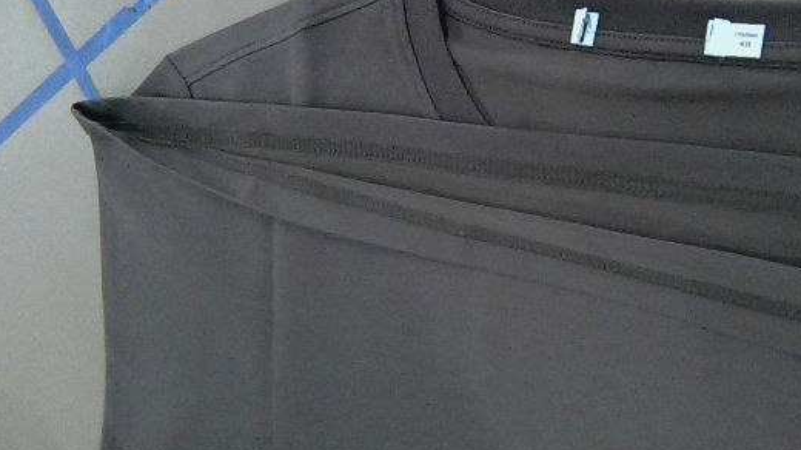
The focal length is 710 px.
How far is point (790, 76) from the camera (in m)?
0.255
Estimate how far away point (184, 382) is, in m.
0.370
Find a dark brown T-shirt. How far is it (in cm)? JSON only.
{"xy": [456, 238], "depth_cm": 30.6}
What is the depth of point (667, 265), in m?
0.273
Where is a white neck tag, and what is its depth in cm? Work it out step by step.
Position in the image: (727, 37)
Edge pixels: (705, 35), (763, 43)
Size in the image = sqrt((763 - 705)**2 + (43 - 35)**2) = 59 px
Physical size ~ 2.0 cm
Depth = focal length * physical size / size in the image = 710 * 2.0 / 59 = 24.1 cm
